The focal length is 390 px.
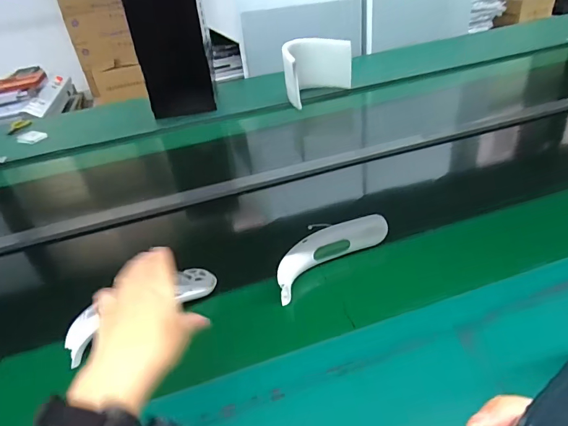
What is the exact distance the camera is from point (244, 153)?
1.908 m

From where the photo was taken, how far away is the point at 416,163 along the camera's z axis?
2159mm

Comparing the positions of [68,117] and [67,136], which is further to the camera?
[68,117]

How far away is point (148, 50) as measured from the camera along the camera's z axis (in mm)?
1061

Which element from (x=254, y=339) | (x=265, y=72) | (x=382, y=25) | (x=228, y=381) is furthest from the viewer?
(x=382, y=25)

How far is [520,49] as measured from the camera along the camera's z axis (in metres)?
1.675

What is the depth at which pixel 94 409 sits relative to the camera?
0.240 metres

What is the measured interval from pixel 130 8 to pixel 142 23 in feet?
0.137

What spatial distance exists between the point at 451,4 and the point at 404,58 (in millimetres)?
261

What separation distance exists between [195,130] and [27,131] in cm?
52.2

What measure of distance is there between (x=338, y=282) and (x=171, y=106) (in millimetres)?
815

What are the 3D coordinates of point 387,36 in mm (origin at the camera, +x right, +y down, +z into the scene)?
(460, -785, 1733)

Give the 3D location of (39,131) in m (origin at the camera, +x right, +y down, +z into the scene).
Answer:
(-0.752, -0.250, 1.198)

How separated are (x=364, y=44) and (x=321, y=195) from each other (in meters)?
0.668

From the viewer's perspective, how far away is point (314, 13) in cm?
141.2

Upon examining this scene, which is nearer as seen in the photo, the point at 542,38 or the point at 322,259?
the point at 322,259

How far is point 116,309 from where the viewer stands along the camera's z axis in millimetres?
316

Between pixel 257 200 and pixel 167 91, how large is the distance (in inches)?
32.20

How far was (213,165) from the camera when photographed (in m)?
1.244

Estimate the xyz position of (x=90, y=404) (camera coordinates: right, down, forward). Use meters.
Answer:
(-0.120, 0.119, 0.242)

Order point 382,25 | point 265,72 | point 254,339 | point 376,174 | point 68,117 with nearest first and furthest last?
point 254,339 → point 68,117 → point 265,72 → point 382,25 → point 376,174

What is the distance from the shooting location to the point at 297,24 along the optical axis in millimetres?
1424

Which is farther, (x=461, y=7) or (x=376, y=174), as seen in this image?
(x=376, y=174)
